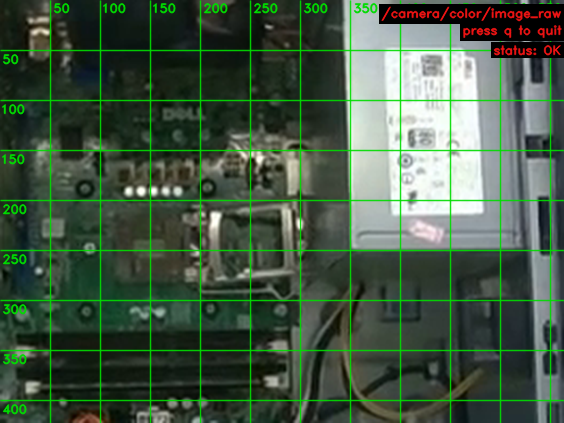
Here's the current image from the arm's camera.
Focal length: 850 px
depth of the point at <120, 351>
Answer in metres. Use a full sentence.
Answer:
The estimated depth of the point at <120, 351> from the camera is 0.495 metres.
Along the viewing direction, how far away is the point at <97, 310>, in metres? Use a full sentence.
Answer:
The z-distance from the camera to the point at <97, 310> is 0.506 metres.
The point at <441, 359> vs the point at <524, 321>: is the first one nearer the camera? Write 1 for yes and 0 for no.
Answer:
0
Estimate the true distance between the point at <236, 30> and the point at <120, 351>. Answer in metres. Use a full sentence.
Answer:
The point at <120, 351> lies at a distance from the point at <236, 30> of about 0.193 metres.
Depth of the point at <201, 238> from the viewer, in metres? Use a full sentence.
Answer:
The point at <201, 238> lies at roughly 0.520 metres from the camera.
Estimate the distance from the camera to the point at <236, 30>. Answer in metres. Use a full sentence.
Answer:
The z-distance from the camera to the point at <236, 30> is 0.454 metres.
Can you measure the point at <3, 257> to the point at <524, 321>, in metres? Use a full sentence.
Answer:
The point at <3, 257> and the point at <524, 321> sit about 0.266 metres from each other.
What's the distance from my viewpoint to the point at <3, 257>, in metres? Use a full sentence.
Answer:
From the lens, the point at <3, 257> is about 0.445 metres away.
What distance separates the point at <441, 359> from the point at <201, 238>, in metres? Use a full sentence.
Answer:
The segment joining the point at <441, 359> and the point at <201, 238> has a length of 0.169 metres.
